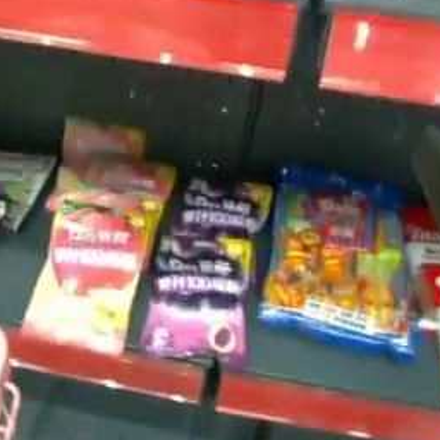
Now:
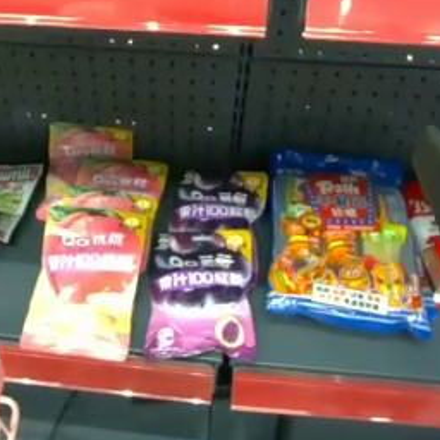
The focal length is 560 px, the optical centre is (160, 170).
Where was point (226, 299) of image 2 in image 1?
[221, 306]
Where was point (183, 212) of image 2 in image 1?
[187, 216]
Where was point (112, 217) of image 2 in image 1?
[119, 215]
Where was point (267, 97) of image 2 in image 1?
[279, 113]
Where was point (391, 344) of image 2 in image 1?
[374, 364]
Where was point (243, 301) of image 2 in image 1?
[237, 309]
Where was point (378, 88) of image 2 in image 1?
[388, 115]
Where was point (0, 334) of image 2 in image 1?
[3, 318]
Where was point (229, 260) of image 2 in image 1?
[227, 268]
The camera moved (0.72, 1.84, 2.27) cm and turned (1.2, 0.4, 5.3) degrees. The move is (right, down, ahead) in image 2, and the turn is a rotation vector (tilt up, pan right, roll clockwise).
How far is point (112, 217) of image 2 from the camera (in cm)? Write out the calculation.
In image 1: (119, 215)
Lens distortion: small
Without the rotation = (119, 215) rotated by (-1.2, -0.4, -5.3) degrees = (120, 231)
Shift in y = 231 - 217 = 14 px
Pixels from centre = 231 - 170 = 61 px
Depth = (focal length · move down - pixels from centre · move ahead) / shift = (560 · 1.84 - 61 · 2.27) / 14 = (1030.4 - 138.47) / 14 = 891.93 / 14 = 63.7 cm
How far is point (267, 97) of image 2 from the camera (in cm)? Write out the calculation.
In image 1: (279, 113)
Lens distortion: small
Without the rotation = (279, 113) rotated by (-1.2, -0.4, -5.3) degrees = (269, 114)
Shift in y = 114 - 97 = 17 px
Pixels from centre = 114 - 170 = -56 px
Depth = (focal length · move down - pixels from centre · move ahead) / shift = (560 · 1.84 - (-56) · 2.27) / 17 = (1030.4 - (-127.12)) / 17 = 1157.52 / 17 = 68.1 cm
